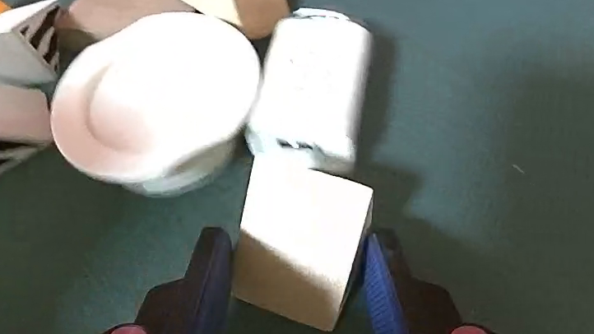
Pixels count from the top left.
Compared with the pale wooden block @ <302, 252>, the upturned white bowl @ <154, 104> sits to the left in the photo.
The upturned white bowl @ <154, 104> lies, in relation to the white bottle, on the left side of it in the image.
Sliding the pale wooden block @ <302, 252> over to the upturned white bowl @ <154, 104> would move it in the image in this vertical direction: up.
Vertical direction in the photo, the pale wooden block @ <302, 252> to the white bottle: up.
